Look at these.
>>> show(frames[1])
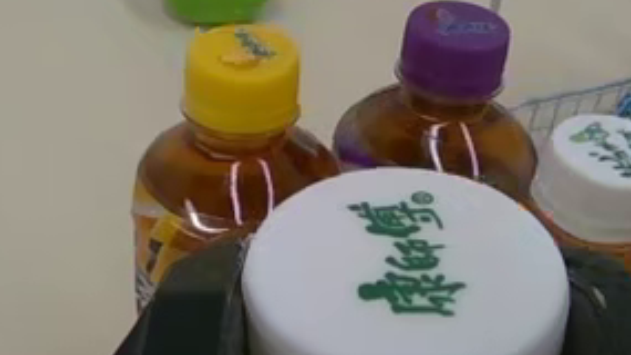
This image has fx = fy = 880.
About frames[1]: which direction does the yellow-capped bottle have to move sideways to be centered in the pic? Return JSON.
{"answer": "right"}
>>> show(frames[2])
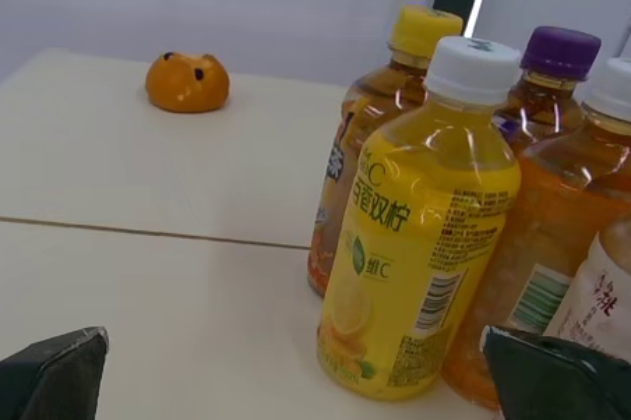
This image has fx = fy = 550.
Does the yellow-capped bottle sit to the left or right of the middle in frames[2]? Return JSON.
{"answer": "right"}
